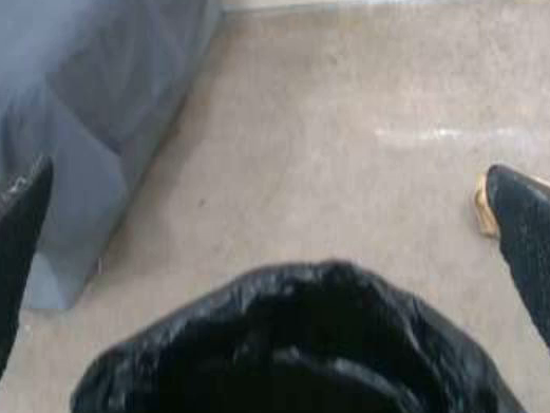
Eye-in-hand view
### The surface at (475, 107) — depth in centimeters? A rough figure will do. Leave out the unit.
89

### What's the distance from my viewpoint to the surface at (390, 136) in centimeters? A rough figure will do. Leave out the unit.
88

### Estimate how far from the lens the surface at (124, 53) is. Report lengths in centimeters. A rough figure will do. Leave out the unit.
73

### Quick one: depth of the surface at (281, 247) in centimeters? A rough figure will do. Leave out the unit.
75

